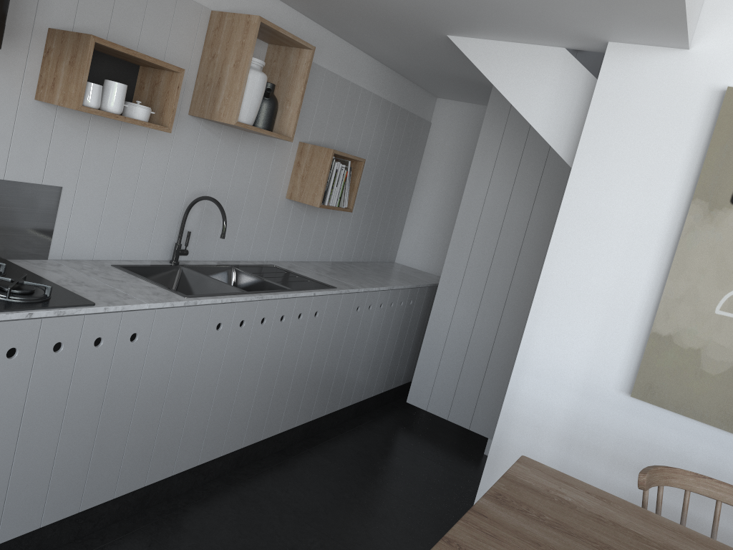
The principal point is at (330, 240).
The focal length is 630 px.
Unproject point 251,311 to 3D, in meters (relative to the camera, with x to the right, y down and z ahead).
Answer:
(-0.35, 0.31, 2.80)

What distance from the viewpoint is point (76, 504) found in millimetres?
2224

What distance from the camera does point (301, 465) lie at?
10.7 feet

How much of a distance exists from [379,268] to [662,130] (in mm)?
2507

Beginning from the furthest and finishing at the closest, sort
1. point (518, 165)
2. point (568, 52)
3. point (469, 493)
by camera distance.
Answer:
1. point (518, 165)
2. point (469, 493)
3. point (568, 52)

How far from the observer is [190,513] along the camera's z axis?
2.61 meters

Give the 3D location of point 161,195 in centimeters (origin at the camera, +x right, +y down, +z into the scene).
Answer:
(-78, -21, 294)

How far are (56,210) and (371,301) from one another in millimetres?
1927

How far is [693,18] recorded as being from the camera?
7.53 ft

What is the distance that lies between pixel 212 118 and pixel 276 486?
175 centimetres

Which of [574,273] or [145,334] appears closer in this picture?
[145,334]

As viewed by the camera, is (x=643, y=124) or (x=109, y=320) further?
(x=643, y=124)

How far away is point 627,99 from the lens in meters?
2.56

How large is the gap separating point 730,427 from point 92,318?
2.28 meters

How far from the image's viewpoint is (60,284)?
2224 millimetres

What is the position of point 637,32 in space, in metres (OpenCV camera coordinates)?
(1.17, -0.79, 2.40)

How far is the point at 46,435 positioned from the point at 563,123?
2.41 m

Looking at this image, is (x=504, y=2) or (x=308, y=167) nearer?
(x=504, y=2)

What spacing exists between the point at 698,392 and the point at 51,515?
2349mm

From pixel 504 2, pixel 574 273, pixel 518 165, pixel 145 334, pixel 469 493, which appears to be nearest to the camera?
pixel 145 334

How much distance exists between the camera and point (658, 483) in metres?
1.69

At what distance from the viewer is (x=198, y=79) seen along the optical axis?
2.92 m

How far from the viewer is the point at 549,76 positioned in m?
2.88
